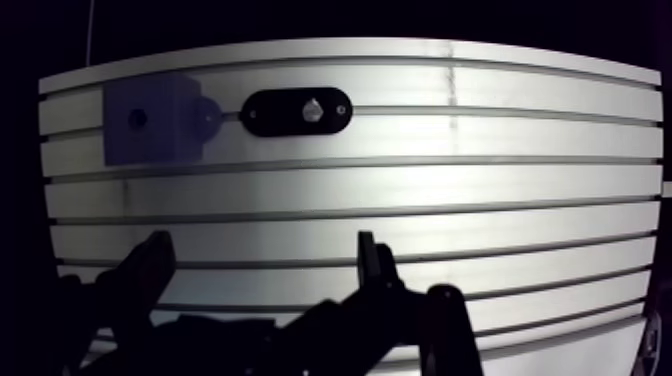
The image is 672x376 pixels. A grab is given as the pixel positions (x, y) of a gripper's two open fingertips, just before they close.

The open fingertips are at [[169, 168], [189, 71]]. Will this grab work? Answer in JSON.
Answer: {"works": true}

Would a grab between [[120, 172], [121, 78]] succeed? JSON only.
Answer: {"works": true}

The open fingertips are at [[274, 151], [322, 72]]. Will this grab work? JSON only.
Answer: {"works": true}

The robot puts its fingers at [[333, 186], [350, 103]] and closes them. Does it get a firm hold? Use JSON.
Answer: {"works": false, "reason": "finger_hits_object"}

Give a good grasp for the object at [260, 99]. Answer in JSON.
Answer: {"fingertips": [[296, 148], [297, 76]]}

